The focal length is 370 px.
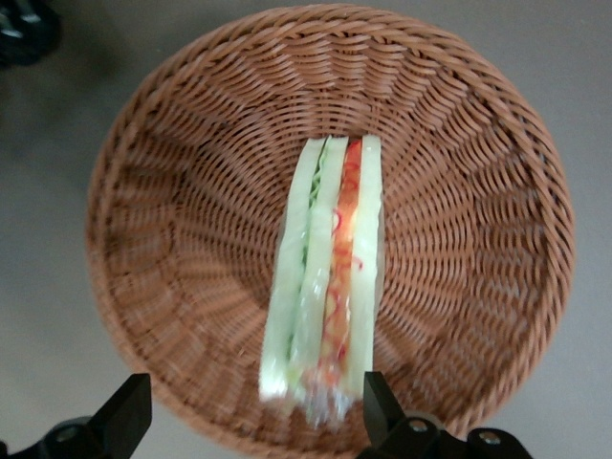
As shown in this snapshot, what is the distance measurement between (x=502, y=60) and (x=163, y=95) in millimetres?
212

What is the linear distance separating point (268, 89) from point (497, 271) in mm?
191

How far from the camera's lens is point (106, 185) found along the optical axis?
216mm

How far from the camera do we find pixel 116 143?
211 mm

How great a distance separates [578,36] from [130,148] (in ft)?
0.933

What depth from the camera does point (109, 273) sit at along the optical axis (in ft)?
0.766

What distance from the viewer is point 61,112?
10.52 inches

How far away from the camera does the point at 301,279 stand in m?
0.180

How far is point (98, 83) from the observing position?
0.261 metres

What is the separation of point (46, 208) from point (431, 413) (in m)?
0.322

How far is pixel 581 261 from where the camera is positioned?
264 millimetres

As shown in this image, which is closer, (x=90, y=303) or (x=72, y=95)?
(x=72, y=95)

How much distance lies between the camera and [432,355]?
0.271 m

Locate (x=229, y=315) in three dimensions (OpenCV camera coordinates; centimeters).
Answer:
(-5.9, 6.1, 27.9)

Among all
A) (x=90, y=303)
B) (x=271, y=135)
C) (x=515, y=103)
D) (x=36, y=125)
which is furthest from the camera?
(x=90, y=303)

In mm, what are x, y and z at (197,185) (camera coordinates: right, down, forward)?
(-77, -33, 255)

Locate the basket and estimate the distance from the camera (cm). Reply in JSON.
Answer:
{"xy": [172, 229], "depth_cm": 26.2}

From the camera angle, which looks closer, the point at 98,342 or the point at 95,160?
the point at 95,160
